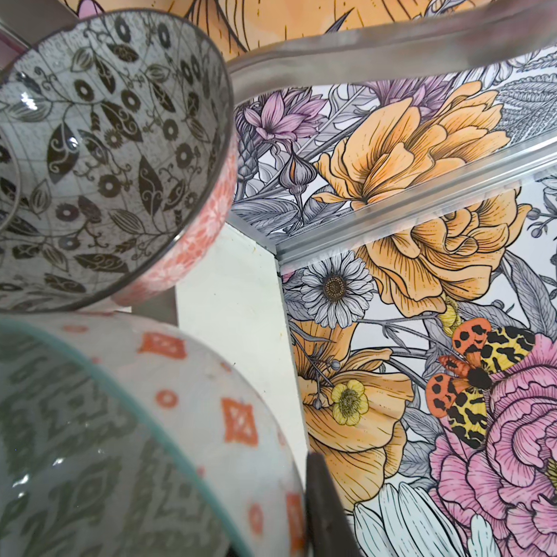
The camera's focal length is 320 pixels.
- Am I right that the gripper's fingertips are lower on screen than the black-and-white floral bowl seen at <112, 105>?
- yes
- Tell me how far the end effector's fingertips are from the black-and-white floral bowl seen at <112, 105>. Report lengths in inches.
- 6.5 in
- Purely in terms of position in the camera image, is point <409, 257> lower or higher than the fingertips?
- higher
